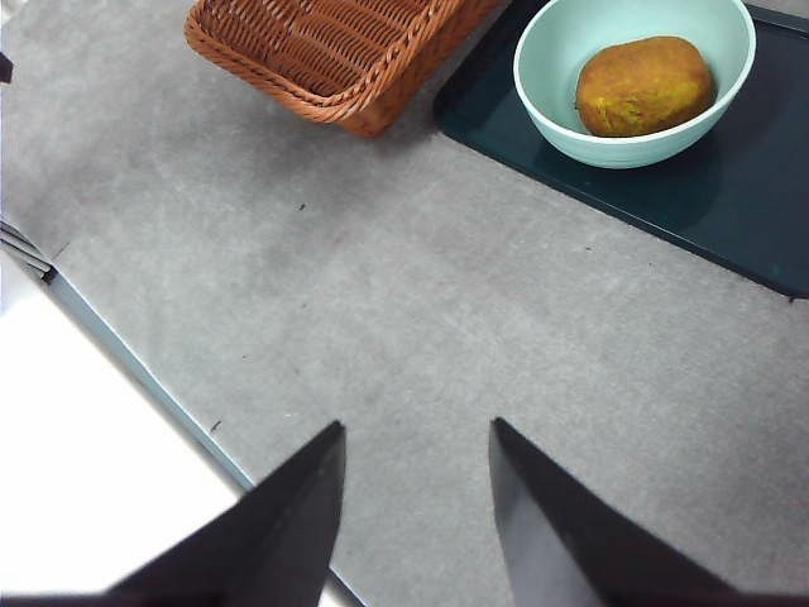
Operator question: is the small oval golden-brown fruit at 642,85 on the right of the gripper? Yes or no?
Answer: Yes
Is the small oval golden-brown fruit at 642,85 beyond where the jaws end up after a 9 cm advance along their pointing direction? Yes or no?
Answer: Yes
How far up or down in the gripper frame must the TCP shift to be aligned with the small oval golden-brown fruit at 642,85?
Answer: Up 6.9 cm
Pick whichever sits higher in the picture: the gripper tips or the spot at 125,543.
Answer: The gripper tips
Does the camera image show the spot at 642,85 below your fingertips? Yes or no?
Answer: No
